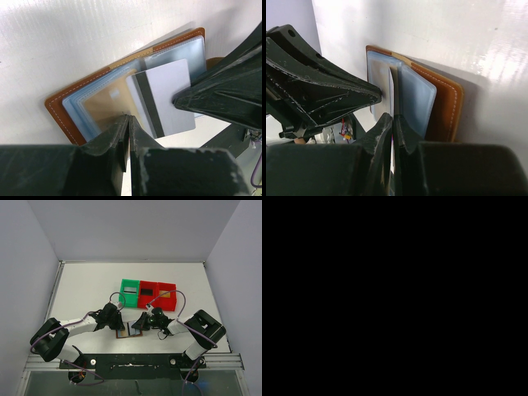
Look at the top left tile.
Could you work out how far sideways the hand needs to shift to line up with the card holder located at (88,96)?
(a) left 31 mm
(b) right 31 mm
a
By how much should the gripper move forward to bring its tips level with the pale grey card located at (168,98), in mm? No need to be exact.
17 mm.
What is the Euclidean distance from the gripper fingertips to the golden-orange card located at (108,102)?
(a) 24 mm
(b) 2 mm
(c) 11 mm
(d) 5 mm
a
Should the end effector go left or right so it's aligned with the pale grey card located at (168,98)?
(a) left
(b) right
b
